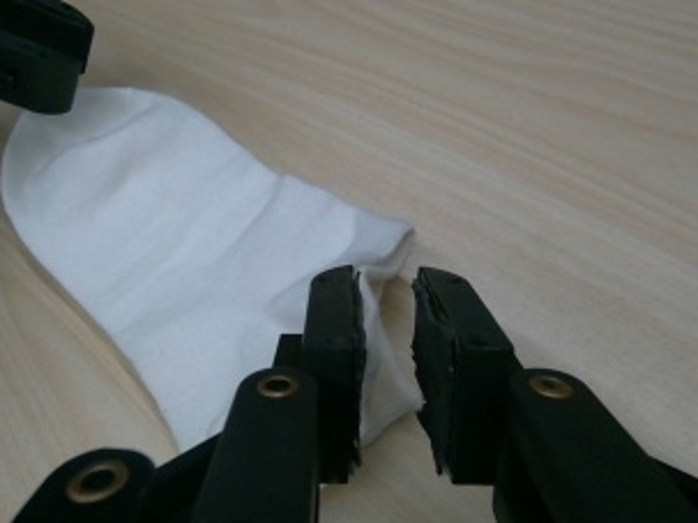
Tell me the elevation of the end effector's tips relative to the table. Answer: 4.0 centimeters.
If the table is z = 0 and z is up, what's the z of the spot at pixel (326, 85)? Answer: 0.0 centimeters.
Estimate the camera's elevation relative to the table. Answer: 14.2 centimeters.
